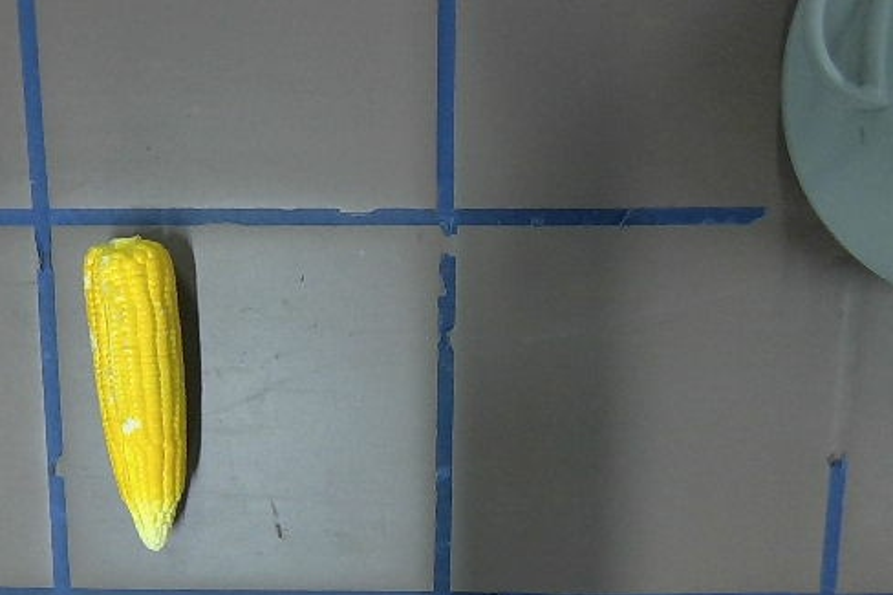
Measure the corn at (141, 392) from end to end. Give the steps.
Actual span ≈ 18.8 cm
Opposite edges: (124, 238), (159, 549)
Span in pixels = √((159 − 124)² + (549 − 238)²) = 313 px
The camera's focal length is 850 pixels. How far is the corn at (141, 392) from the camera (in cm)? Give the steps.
Depth = focal length × actual span / span in pixels = 850 × 18.8 / 313 = 51.1 cm
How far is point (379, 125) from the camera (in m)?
0.483
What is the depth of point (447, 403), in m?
0.509
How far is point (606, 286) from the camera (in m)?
0.496
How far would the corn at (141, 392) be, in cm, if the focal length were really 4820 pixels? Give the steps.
Depth = focal length × actual span / span in pixels = 4820 × 18.8 / 313 = 289.5 cm
